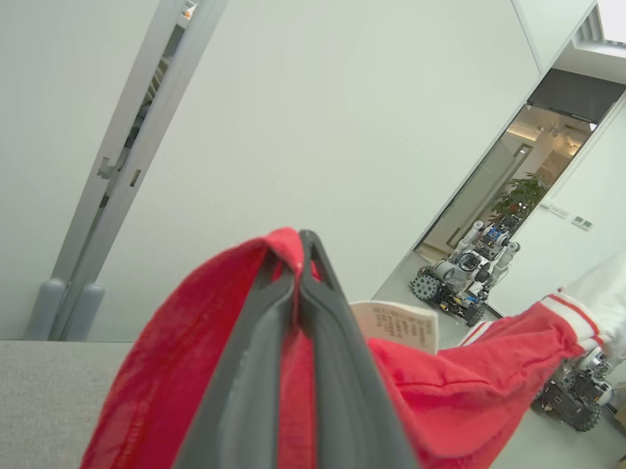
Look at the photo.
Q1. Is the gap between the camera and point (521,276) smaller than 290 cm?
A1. No

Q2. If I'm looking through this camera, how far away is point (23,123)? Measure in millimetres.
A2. The camera is 414 mm from point (23,123).

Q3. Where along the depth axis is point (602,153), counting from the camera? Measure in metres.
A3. 3.823 m.

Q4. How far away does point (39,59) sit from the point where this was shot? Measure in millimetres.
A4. The depth is 387 mm.

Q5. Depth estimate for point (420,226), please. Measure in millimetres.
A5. I'd say 1172 mm.

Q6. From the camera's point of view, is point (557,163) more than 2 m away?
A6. Yes

